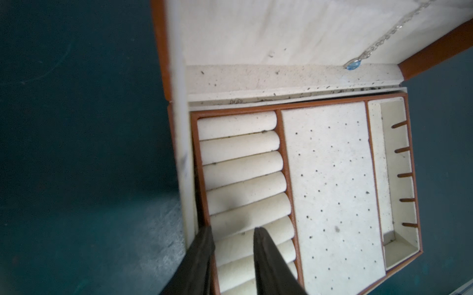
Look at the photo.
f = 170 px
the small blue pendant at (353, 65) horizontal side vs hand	Right
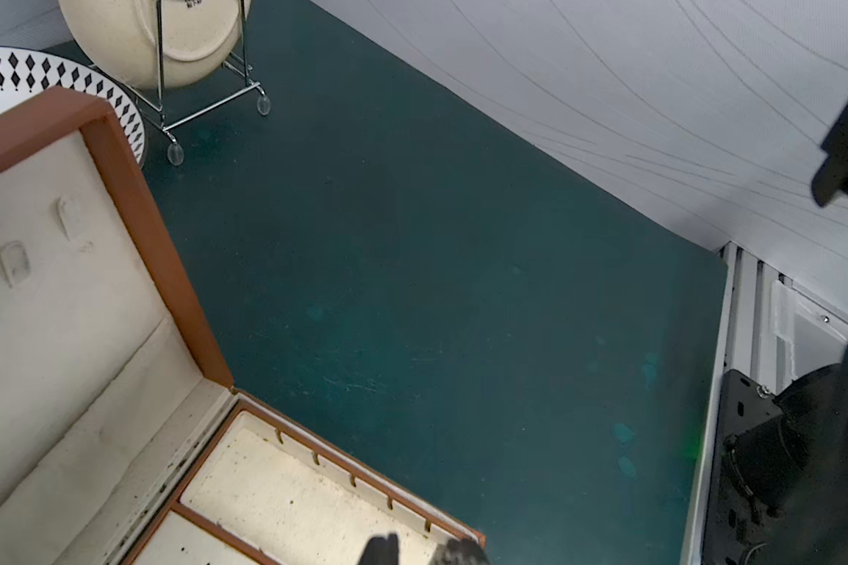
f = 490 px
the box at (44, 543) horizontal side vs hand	Left
